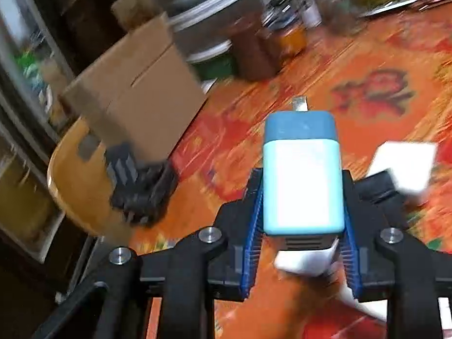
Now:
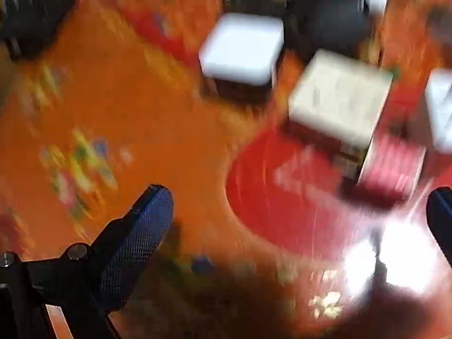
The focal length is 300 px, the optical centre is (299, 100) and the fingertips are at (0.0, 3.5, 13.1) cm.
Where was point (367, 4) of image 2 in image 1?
[404, 196]
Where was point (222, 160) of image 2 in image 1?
[298, 325]
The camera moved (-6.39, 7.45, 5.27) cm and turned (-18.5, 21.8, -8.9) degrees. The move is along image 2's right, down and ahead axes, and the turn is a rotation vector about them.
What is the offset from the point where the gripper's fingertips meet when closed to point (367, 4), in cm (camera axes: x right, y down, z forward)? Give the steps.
In image 1: (404, 196)
Lens distortion: too large to triangulate
Depth by eye ≈ 21.2 cm
Right of the camera ≈ 5.1 cm
Down from the camera ≈ -7.2 cm
From the fingertips = (right, down, depth) - fingertips = (5.1, -7.2, 21.2) - (0.0, 3.5, 13.1) = (5.1, -10.7, 8.1) cm
Between the fingers? no
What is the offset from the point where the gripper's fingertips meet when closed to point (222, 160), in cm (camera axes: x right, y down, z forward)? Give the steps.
In image 1: (298, 325)
Lens distortion: large, but it mostly cancels out here
With the camera's turn undone = (298, 325) rotated by (18.5, -21.8, 8.9) degrees = (161, 201)
Shift in x = 161 - 222 = -61 px
Pixels from centre = 161 - 299 = -138 px
Depth = (focal length * move right - pixels from centre * move ahead) / shift = (300 * (-6.39) - (-138) * 5.27) / (-61) = (-1917 - (-727.26)) / (-61) = -1189.74 / (-61) = 19.5 cm
Right of the camera ≈ -5.2 cm
Down from the camera ≈ 4.1 cm
From the fingertips = (right, down, depth) - fingertips = (-5.2, 4.1, 19.5) - (0.0, 3.5, 13.1) = (-5.2, 0.6, 6.4) cm
Between the fingers? no
